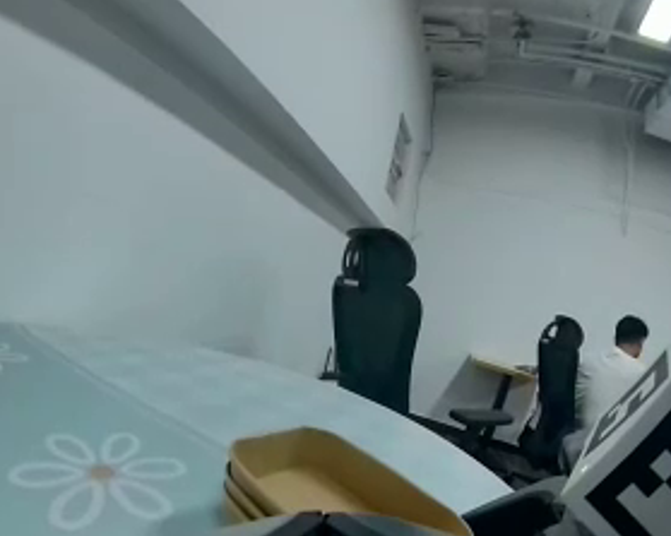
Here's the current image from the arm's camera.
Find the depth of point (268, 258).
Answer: 154.8 centimeters.
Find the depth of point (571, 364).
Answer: 167.8 centimeters.
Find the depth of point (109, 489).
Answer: 24.2 centimeters.
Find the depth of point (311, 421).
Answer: 52.4 centimeters.
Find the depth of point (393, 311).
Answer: 102.4 centimeters.
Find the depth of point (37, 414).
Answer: 31.8 centimeters.
